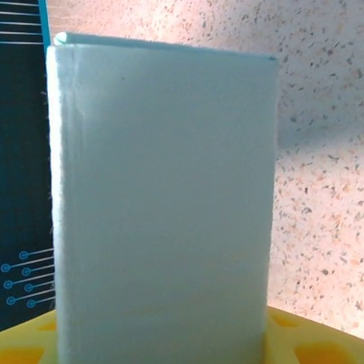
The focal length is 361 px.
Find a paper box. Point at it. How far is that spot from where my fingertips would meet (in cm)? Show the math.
Where the fingertips would meet: pixel (164, 325), depth: about 9.3 cm
Paper box: pixel (166, 206), depth: about 6.2 cm
Forward = object depth - fingertip depth = 6.2 - 9.3 = -3.1 cm
Right of the fingertips: about 0.0 cm
Down from the fingertips: about -3.2 cm
Straight-line distance = sqrt(forward^2 + right^2 + down^2) = sqrt((-3.1)^2 + 0.0^2 + (-3.2)^2) = 4.5 cm
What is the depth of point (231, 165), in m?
0.064
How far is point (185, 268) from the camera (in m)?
0.065
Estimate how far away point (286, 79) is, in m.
0.211
